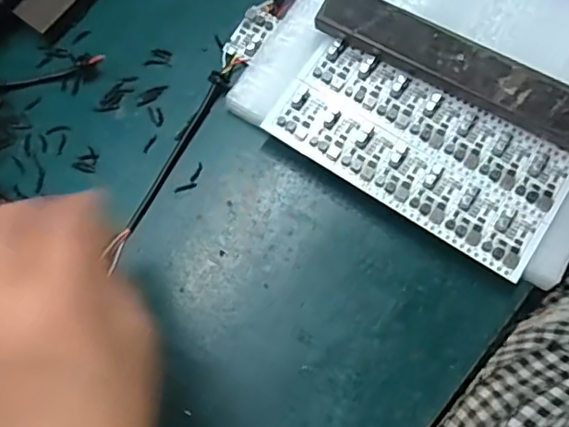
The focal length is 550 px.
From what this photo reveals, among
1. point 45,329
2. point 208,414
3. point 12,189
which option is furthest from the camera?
point 12,189

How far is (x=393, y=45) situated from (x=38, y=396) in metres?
0.27

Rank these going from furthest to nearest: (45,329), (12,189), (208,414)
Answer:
(12,189)
(208,414)
(45,329)

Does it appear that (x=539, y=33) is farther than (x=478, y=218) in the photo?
Yes

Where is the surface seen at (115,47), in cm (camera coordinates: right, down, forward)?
(-11.7, -11.4, 37.8)

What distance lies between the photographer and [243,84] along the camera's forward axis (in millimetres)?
355

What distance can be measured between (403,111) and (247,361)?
0.18 m

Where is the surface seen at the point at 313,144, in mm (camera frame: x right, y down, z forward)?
(17, -42, 340)

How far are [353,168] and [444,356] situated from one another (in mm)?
121

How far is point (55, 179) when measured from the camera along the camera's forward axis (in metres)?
0.35

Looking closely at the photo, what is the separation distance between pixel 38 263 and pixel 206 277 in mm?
142

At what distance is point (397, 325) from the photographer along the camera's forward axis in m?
0.33

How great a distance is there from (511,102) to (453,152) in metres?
0.04

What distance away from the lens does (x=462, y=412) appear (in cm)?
33.8

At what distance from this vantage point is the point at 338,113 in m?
0.35

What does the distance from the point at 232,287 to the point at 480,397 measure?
163 mm

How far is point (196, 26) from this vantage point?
0.38 metres

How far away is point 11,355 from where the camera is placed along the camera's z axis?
18.7cm

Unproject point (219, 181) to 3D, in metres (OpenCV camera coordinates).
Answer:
(-0.042, -0.020, 0.354)

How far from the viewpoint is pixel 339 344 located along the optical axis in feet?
1.07

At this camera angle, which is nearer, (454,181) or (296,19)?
(454,181)

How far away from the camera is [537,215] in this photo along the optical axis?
32.9cm

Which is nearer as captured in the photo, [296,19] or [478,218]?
[478,218]
